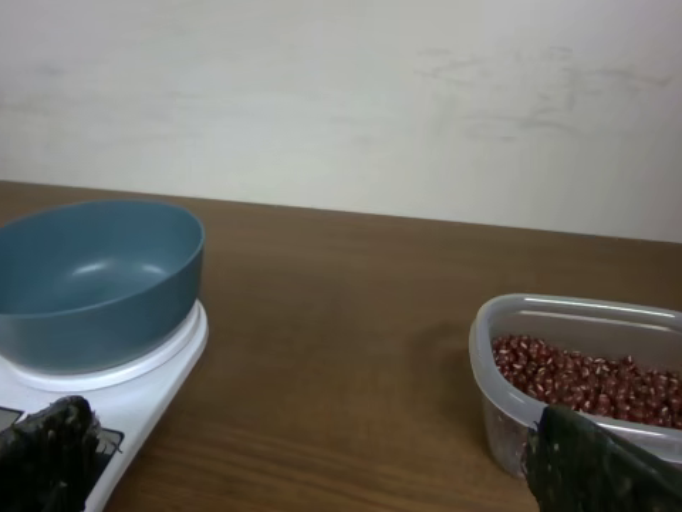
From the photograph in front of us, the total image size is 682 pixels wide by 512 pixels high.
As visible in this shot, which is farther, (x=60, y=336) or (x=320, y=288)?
(x=320, y=288)

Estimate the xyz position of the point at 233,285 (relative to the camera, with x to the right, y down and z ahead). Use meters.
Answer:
(-0.110, 0.030, 0.469)

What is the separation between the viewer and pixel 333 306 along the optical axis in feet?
1.447

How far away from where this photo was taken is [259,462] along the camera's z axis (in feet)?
0.939

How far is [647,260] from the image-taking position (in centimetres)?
54.4

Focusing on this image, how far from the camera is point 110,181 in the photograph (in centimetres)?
69.3

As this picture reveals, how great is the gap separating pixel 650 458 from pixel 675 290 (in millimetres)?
509

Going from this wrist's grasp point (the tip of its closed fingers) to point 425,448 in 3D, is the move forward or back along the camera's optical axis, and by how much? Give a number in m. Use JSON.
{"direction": "forward", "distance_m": 0.207}

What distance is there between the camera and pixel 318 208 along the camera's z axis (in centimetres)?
65.1

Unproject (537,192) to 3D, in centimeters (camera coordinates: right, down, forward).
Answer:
(24.6, -7.9, 58.9)

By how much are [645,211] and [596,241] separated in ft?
0.218

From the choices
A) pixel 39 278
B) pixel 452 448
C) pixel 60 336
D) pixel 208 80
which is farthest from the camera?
pixel 208 80

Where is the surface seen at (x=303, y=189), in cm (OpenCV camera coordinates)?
(-5.3, -9.2, 64.3)

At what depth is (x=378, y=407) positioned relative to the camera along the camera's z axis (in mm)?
331

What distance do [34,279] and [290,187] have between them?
35.7cm

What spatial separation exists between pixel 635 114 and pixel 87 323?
0.583m

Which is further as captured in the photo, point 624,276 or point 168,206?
point 624,276

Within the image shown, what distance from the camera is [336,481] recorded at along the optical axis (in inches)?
10.95

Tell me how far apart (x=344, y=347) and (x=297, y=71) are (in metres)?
0.361

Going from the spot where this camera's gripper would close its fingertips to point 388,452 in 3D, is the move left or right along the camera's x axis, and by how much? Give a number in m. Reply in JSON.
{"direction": "right", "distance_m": 0.035}

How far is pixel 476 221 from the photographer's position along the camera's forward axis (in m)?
0.621

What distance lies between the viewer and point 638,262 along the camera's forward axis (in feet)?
1.772

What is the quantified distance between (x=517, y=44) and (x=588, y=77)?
0.086 meters

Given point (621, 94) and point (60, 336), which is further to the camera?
point (621, 94)

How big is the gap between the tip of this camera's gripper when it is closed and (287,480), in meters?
0.211

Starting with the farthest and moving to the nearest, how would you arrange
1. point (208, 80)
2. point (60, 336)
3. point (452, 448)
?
point (208, 80), point (452, 448), point (60, 336)

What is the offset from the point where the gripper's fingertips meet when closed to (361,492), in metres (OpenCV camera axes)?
(0.017, 0.105, 0.178)
